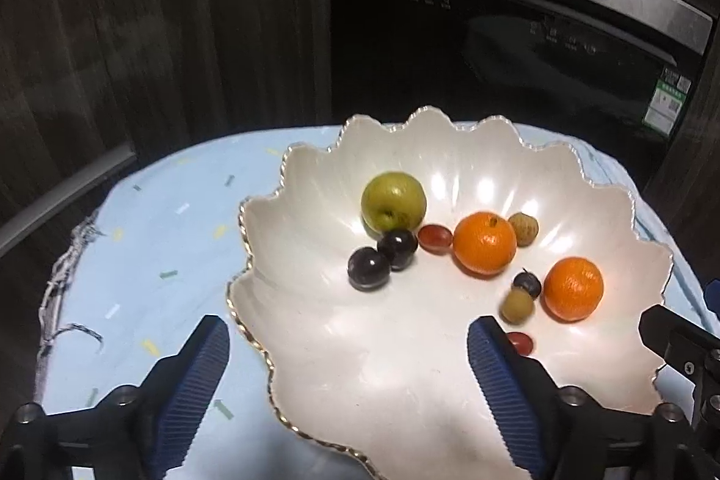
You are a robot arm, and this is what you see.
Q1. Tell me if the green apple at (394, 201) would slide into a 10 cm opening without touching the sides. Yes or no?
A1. Yes

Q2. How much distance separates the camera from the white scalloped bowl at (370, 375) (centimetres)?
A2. Approximately 20.6 cm

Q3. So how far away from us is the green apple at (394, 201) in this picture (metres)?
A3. Approximately 0.255 m

